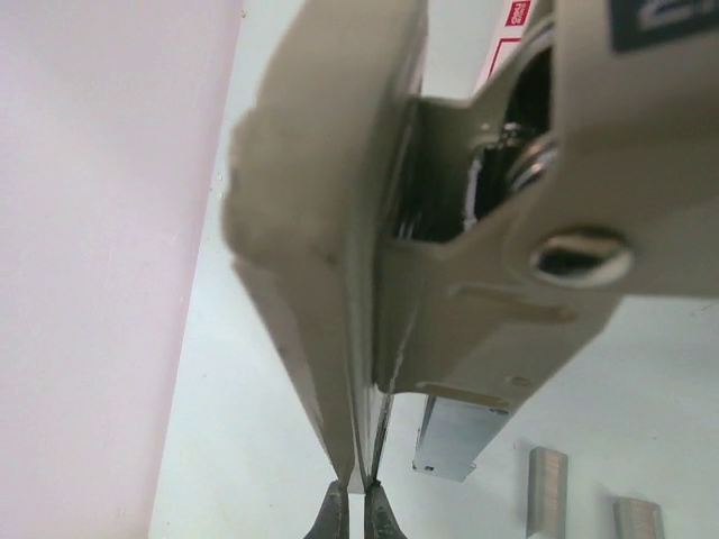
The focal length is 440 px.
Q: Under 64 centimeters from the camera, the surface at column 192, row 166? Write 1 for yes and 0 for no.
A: 1
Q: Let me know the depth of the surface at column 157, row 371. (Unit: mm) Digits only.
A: 634
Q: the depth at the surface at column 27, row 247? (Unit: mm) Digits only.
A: 442
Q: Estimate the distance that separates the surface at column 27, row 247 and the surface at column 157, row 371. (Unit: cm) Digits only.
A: 26.0
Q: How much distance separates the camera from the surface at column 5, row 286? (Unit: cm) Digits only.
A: 44.9
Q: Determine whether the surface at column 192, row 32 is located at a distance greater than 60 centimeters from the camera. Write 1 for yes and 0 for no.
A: 0
